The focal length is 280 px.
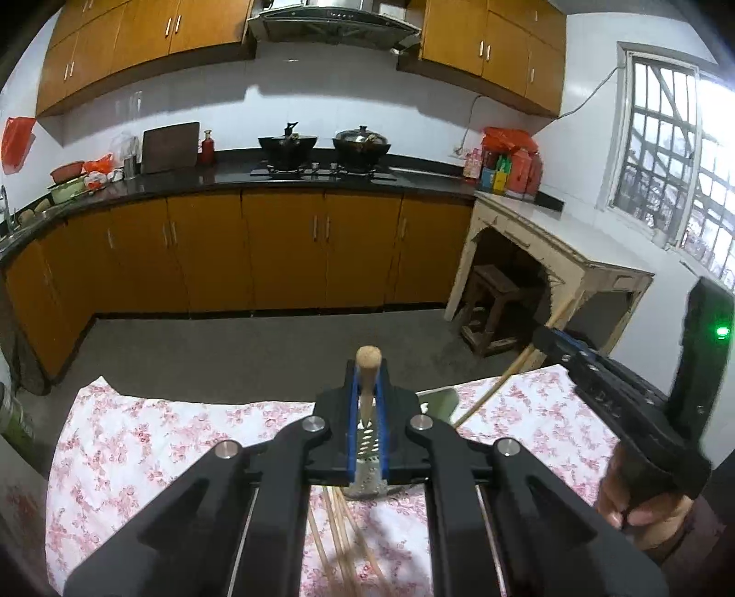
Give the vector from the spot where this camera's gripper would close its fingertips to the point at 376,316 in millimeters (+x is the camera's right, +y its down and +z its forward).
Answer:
(56, 62, 1526)

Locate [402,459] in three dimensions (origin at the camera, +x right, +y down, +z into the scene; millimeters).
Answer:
(10, 46, 71)

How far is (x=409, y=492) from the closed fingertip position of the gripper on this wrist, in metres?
0.288

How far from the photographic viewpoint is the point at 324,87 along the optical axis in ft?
4.380

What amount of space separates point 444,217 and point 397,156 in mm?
622

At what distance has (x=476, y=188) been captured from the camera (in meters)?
1.580

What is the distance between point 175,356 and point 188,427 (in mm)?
1073

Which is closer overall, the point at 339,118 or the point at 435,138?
the point at 339,118

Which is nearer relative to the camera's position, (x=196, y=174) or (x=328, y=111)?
(x=196, y=174)

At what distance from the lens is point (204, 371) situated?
3.686 feet

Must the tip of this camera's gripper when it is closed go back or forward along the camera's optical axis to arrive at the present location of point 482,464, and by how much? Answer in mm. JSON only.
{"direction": "back", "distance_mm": 62}

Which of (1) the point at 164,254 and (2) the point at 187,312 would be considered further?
(2) the point at 187,312

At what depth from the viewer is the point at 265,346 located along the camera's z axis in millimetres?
1332

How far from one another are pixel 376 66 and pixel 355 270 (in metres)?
1.316

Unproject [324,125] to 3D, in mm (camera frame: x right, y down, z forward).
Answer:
(-259, -1067, 1480)

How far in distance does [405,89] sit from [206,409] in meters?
1.924

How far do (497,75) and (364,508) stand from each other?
196.1 cm

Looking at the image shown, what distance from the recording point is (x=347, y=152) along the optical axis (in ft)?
4.357

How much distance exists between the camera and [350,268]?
1467 millimetres

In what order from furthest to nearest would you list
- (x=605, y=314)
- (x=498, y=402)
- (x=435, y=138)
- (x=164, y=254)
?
1. (x=435, y=138)
2. (x=605, y=314)
3. (x=164, y=254)
4. (x=498, y=402)

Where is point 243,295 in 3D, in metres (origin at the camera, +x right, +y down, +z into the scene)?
(-0.657, -0.024, 1.402)

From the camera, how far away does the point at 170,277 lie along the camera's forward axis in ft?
4.005

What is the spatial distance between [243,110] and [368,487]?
1853 mm

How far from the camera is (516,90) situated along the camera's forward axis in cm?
120.4

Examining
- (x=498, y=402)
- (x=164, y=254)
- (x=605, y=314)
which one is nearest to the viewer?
(x=498, y=402)

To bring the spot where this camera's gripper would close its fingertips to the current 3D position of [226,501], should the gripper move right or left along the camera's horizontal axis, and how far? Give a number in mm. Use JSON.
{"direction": "left", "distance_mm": 35}

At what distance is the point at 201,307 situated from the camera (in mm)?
1378
